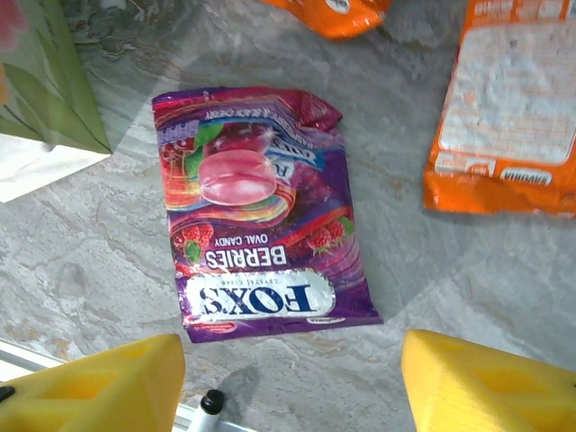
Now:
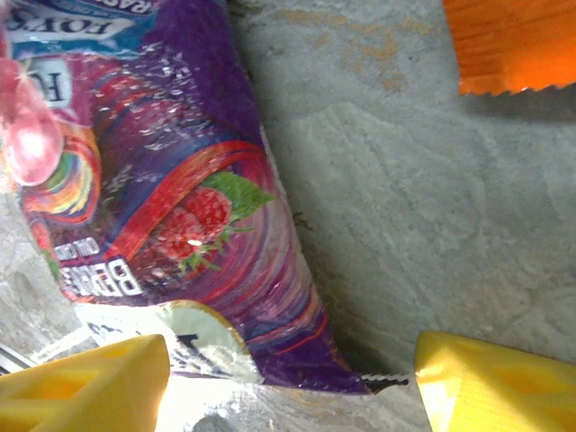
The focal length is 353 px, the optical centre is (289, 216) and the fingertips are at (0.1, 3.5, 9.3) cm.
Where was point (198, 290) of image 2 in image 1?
[316, 263]
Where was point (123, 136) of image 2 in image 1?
[309, 196]
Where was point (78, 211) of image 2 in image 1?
[264, 221]
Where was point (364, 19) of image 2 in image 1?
[391, 173]
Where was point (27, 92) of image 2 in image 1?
[265, 168]
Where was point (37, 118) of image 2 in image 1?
[264, 179]
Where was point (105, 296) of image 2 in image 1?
[252, 266]
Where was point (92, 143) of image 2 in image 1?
[293, 195]
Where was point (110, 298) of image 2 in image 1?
[255, 267]
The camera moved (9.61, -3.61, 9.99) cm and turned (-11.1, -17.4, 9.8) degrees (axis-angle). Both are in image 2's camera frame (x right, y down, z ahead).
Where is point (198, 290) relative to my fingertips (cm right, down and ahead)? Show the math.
Same point in image 1: (316, 263)
Lens distortion: small
With the camera's turn undone = (316, 263) rotated by (11.1, 17.4, -9.8) degrees = (432, 180)
Parallax in x = 432 - 198 = 234 px
Pixels from centre = 432 - 289 = 143 px
Depth = (focal length * move right - pixels from centre * move ahead) / parallax = (353 * 9.61 - 143 * 9.99) / 234 = (3392.33 - 1428.57) / 234 = 1963.76 / 234 = 8.4 cm
Right of the camera = (x - centre x) * depth / focal length = (198 - 289) * 8.4 / 353 = -2.2 cm
Down from the camera = (y - centre y) * depth / focal length = (290 - 216) * 8.4 / 353 = 1.8 cm
Offset = (right, down, depth) - fingertips = (-2.2, 1.8, 8.4) - (0.1, 3.5, 9.3) = (-2.3, -1.7, -0.9) cm
Between the fingers? no
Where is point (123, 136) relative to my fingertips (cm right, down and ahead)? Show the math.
Same point in image 1: (309, 196)
Lens distortion: small
With the camera's turn undone = (309, 196) rotated by (11.1, 17.4, -9.8) degrees = (414, 108)
Parallax in x = 414 - 123 = 291 px
Pixels from centre = 414 - 289 = 125 px
Depth = (focal length * move right - pixels from centre * move ahead) / parallax = (353 * 9.61 - 125 * 9.99) / 291 = (3392.33 - 1248.75) / 291 = 2143.58 / 291 = 7.4 cm
Right of the camera = (x - centre x) * depth / focal length = (123 - 289) * 7.4 / 353 = -3.5 cm
Down from the camera = (y - centre y) * depth / focal length = (136 - 216) * 7.4 / 353 = -1.7 cm
Offset = (right, down, depth) - fingertips = (-3.5, -1.7, 7.4) - (0.1, 3.5, 9.3) = (-3.6, -5.2, -1.9) cm
Between the fingers? no
